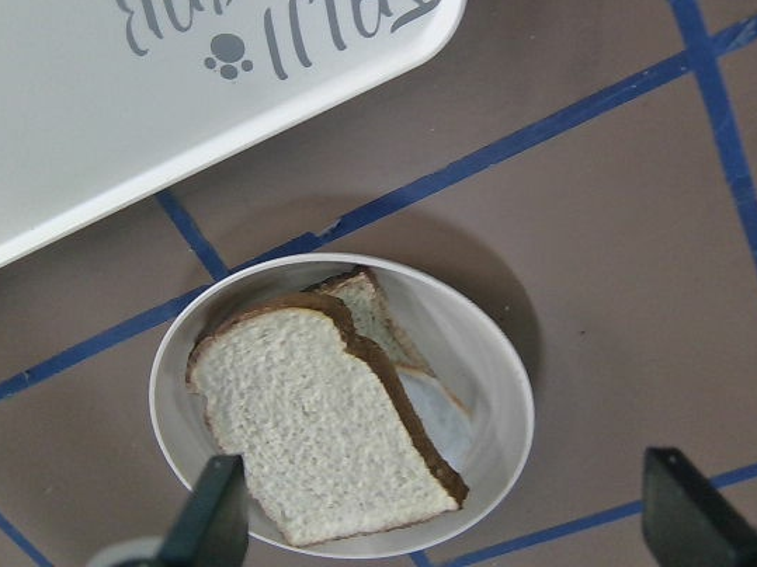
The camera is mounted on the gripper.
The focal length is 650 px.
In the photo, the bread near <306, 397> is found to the left of the gripper.
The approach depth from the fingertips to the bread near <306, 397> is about 15.5 cm.
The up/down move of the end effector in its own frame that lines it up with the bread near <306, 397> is 4.1 cm down.
